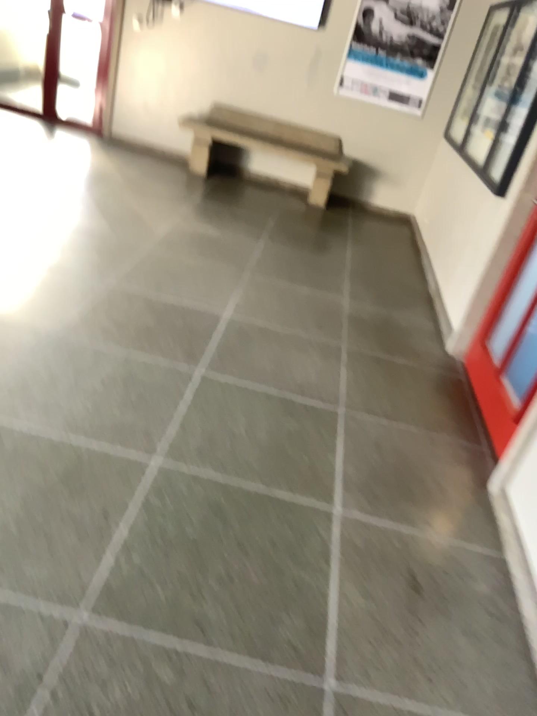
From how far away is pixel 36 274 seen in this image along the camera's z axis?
3328 millimetres

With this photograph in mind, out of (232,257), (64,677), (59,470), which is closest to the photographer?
(64,677)

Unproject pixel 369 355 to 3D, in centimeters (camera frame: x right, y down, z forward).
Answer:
(56, 0, 340)

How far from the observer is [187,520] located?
6.57 feet

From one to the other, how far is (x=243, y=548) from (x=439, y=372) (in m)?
1.88

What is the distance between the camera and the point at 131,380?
263cm

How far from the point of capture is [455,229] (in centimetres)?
445

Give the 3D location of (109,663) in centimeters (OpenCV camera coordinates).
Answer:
(-41, 78, 152)

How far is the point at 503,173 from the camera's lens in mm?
3623

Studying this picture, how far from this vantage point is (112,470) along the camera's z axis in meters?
2.12

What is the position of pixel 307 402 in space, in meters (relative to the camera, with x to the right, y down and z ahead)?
(0.18, 0.22, 2.81)

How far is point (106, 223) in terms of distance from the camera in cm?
430

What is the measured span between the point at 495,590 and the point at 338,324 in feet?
6.33

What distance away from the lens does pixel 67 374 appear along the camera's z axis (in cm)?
256

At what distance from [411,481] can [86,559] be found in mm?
1319

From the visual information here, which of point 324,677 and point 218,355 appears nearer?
point 324,677

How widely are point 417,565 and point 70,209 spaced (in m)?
3.52

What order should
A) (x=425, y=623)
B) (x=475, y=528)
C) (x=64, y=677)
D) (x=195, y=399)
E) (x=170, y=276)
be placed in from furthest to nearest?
(x=170, y=276) → (x=195, y=399) → (x=475, y=528) → (x=425, y=623) → (x=64, y=677)

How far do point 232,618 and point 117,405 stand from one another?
3.43 feet

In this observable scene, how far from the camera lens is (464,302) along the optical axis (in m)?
3.78

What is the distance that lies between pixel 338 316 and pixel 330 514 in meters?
1.81

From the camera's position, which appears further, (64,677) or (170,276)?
(170,276)
